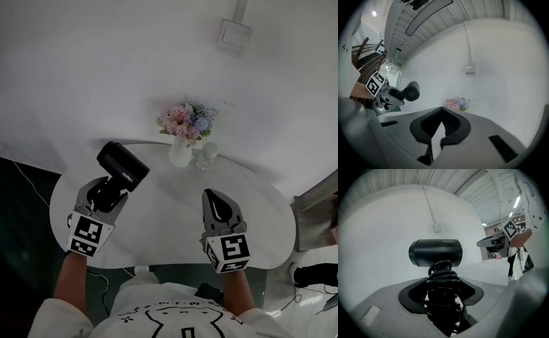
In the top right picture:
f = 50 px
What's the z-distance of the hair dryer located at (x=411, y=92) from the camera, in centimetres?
18.7 centimetres
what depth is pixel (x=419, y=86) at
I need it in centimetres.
84.1 centimetres
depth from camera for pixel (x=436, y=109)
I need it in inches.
3.7 inches
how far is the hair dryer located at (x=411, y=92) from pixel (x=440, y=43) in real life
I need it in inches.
39.6 inches
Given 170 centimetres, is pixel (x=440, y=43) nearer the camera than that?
Yep
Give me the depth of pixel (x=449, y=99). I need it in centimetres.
38.1 centimetres
